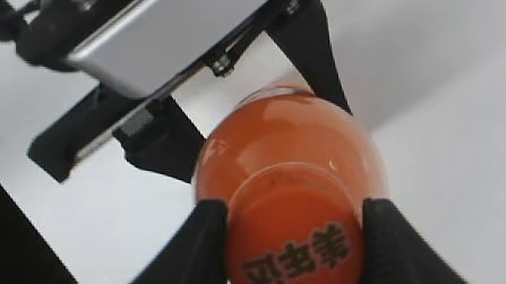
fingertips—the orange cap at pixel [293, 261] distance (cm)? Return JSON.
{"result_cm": 0.9}
